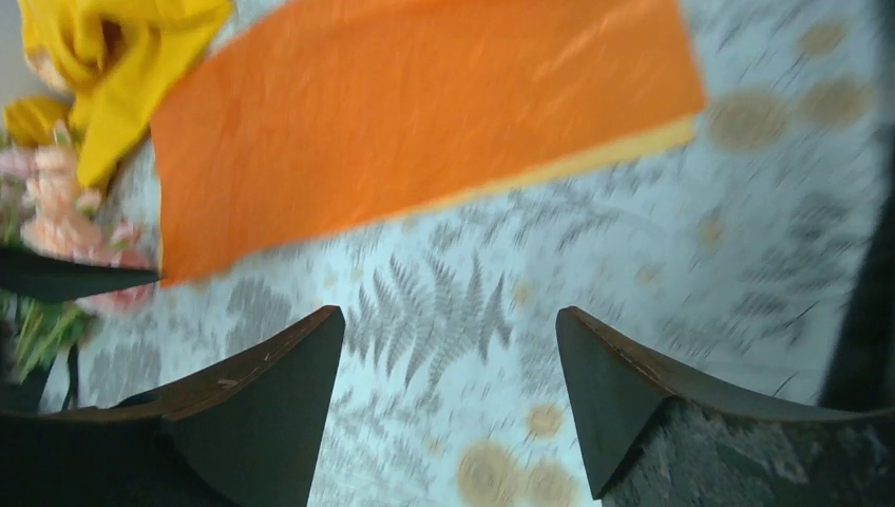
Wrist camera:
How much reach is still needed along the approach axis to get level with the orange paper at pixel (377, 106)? 10.5 in along the approach axis.
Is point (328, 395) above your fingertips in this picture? No.
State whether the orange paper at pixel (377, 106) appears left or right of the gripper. Left for the orange paper at pixel (377, 106).
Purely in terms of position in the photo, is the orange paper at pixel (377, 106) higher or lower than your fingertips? In the photo, the orange paper at pixel (377, 106) appears higher than the fingertips.
